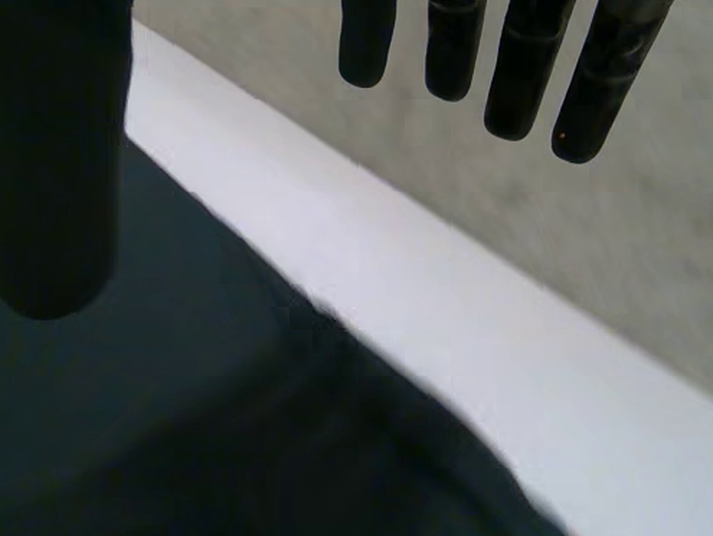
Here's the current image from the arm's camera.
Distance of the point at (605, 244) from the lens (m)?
0.632 m
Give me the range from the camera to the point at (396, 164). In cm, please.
71.8 cm
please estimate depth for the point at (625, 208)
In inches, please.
24.2 in
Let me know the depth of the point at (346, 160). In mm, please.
714 mm
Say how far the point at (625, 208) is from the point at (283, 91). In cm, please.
45.4 cm
